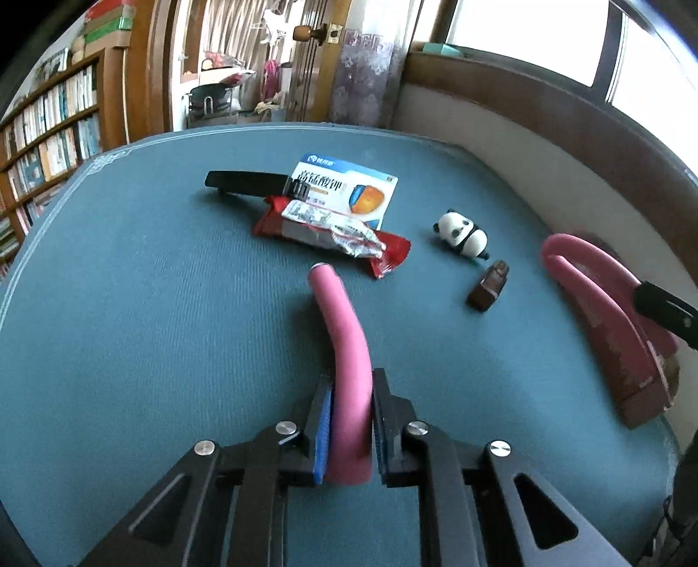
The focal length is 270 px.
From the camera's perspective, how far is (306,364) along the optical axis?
137 millimetres

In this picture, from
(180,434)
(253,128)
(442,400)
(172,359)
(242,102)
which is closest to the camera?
(180,434)

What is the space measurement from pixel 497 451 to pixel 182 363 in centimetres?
14.5

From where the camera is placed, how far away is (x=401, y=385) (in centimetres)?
14.0

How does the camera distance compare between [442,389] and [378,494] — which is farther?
[442,389]

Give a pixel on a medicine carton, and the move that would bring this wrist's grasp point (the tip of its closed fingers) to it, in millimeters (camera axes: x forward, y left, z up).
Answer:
(345,192), offset (68, 5, 124)

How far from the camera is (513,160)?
1.311 feet

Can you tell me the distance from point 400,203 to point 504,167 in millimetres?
351

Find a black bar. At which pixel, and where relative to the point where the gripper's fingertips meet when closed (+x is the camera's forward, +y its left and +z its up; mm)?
(244, 181), offset (58, 86, 135)

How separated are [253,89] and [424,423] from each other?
4053mm

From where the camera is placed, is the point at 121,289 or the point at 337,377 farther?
the point at 121,289

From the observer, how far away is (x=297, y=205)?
0.568ft

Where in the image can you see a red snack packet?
(332, 233)

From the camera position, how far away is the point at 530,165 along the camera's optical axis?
0.370m

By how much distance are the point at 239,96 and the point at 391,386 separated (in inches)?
155.24

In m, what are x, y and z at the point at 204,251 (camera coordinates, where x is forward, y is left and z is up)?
(0.169, 0.105, 0.039)

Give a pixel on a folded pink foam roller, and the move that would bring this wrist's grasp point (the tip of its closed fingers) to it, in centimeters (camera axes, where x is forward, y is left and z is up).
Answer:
[345,371], offset (-2.2, 0.3, 0.8)

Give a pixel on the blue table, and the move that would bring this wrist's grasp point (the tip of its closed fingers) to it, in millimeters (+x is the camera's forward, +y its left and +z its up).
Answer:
(131, 305), offset (-2, 141, 35)

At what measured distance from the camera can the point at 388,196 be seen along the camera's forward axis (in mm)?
203

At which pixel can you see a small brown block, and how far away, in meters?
(489, 290), 0.180 meters

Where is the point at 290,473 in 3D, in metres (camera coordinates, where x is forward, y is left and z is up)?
(0.063, 0.017, -0.046)

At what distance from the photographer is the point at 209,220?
0.190 meters

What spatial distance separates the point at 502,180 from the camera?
42.0 cm
